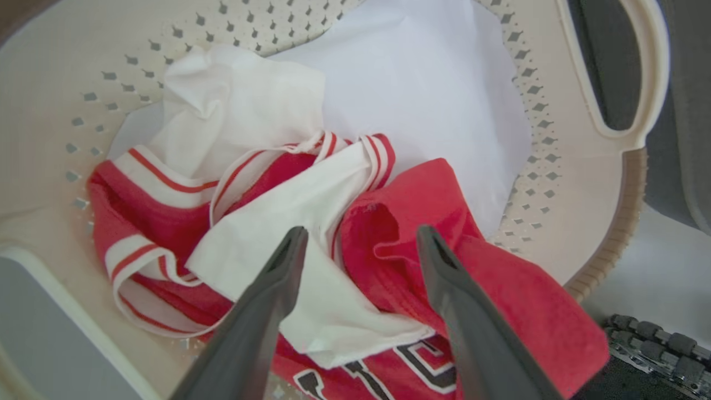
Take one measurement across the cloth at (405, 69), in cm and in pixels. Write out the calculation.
Real span ≈ 17.6 cm
Opposite edges: (337, 22), (529, 155)
Apparent span = √((529 − 337)² + (155 − 22)²) = 234 px
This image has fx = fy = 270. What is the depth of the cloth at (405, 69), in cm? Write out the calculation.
Distance = focal length × real span / apparent span = 270 × 17.6 / 234 = 20.3 cm
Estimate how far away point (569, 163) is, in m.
0.181
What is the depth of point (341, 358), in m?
0.129
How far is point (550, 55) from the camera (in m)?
0.162
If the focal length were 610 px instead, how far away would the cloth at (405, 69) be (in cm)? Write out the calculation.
Distance = focal length × real span / apparent span = 610 × 17.6 / 234 = 45.9 cm
